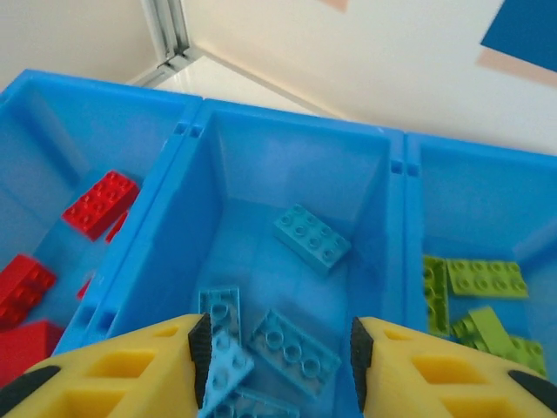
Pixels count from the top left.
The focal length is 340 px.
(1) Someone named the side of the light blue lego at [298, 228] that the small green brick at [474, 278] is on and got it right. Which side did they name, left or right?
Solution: right
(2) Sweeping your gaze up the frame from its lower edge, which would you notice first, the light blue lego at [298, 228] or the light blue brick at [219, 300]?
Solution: the light blue brick
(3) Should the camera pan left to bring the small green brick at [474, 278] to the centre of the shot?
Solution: no
